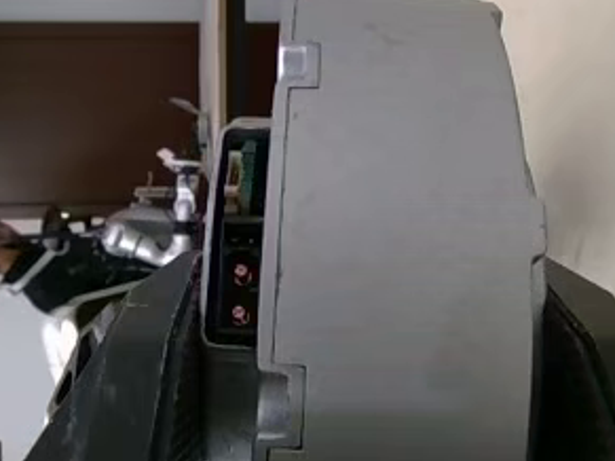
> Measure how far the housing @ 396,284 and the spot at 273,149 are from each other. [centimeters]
Approximately 1.7 centimeters
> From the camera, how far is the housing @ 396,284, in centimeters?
Approximately 7.8 centimeters
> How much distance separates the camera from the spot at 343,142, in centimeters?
Approximately 8.3 centimeters
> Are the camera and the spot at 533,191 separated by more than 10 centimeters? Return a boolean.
False
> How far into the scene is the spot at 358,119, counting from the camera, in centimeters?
Approximately 8.4 centimeters
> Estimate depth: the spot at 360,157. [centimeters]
Approximately 8.2 centimeters
